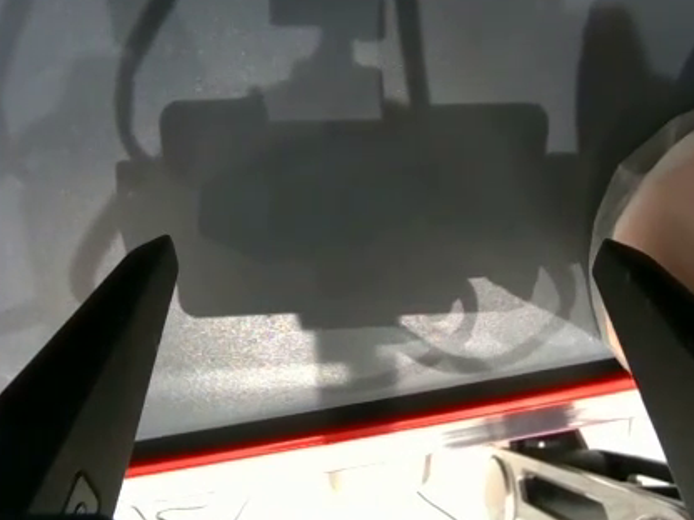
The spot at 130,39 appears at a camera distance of 12.6 cm.
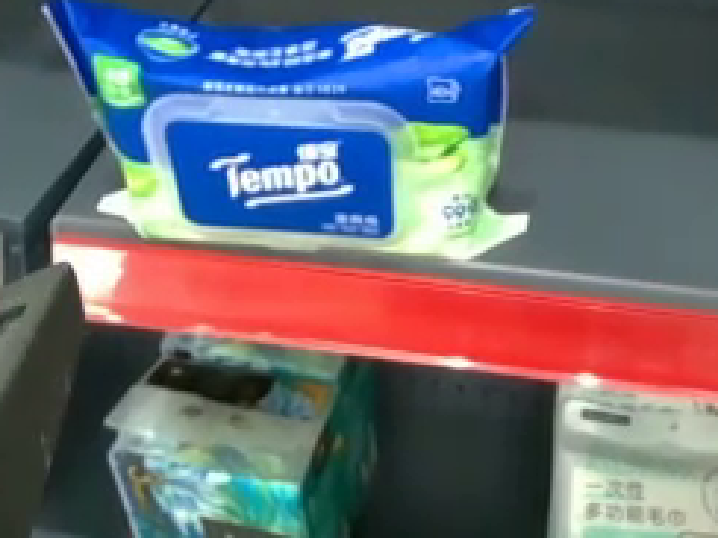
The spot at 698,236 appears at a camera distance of 44.4 cm.
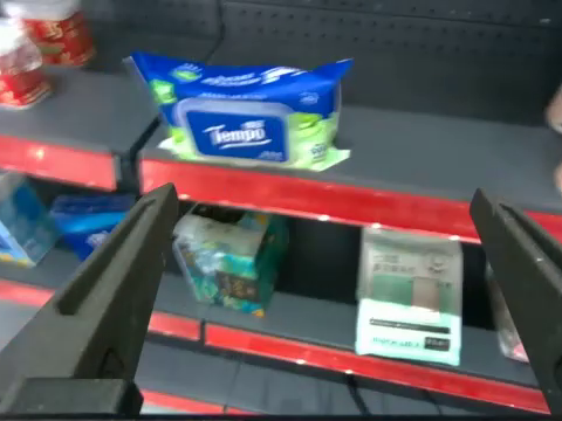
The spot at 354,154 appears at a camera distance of 40.5 cm.
